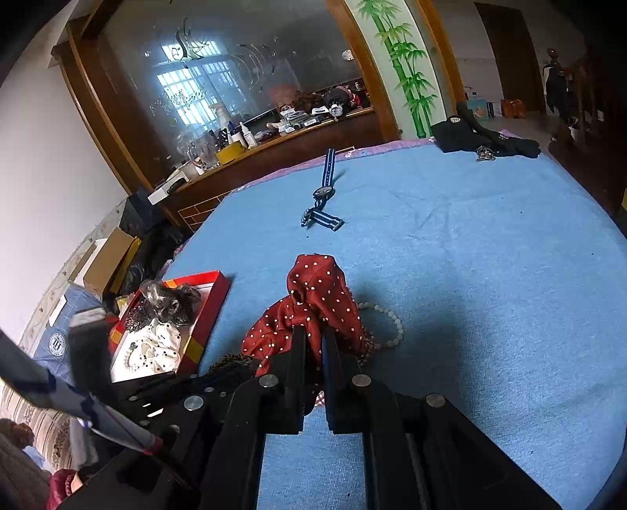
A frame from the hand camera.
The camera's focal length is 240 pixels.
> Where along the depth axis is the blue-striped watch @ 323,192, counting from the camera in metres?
0.435 m
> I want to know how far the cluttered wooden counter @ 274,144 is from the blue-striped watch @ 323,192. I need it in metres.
0.419 m
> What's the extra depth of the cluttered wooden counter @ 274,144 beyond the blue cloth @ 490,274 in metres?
0.525 m
